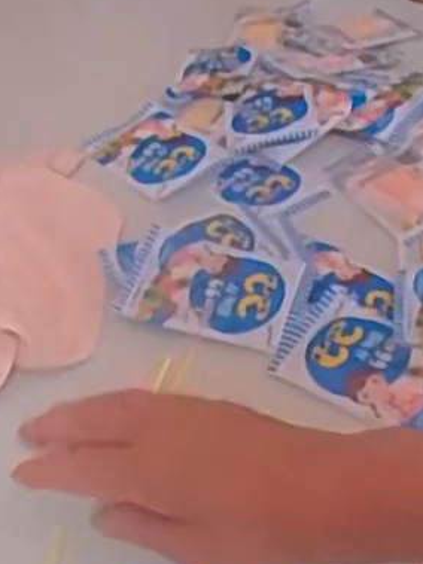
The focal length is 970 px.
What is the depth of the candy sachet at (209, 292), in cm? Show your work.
Edges: (134, 255), (289, 314)
Actual span ≈ 9.5 cm
Span in pixels = √((289 − 134)² + (314 − 255)²) = 166 px
Depth = focal length × actual span ÷ span in pixels = 970 × 9.5 ÷ 166 = 55.5 cm
